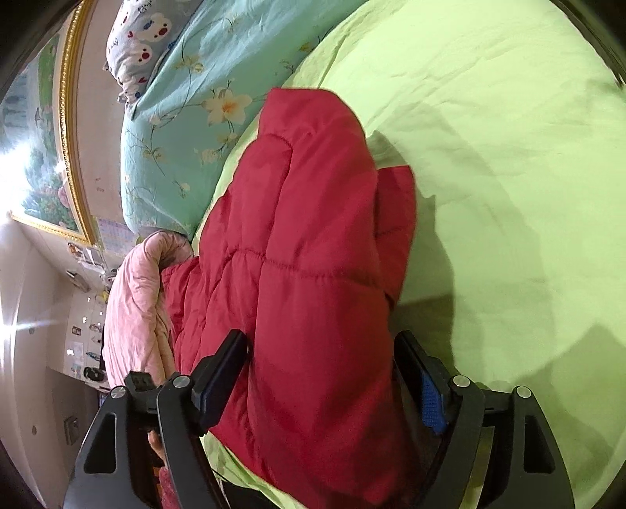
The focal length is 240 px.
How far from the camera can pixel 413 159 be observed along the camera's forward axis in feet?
0.527

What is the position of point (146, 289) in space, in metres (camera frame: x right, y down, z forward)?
(-0.573, 0.072, 0.657)

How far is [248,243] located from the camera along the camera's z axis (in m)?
0.134

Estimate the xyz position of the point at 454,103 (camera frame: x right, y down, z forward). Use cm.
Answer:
(10.5, -12.6, 13.1)

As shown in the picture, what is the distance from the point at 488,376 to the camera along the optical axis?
0.085 meters

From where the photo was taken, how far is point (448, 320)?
11.5 cm

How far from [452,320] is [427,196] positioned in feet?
0.271

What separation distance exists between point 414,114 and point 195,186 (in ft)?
2.042

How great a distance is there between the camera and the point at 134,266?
0.676 meters

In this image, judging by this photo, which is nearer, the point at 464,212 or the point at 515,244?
the point at 515,244

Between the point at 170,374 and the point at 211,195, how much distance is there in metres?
0.598

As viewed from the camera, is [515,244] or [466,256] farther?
[466,256]

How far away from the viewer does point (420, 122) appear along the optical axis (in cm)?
15.9

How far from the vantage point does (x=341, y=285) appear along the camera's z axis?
0.286 feet

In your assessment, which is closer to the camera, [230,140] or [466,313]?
[466,313]

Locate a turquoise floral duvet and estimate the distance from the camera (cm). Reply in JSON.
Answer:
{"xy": [176, 129], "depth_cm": 41.8}

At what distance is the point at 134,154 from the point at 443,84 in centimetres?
69.2

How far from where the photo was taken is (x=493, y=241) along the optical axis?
103mm
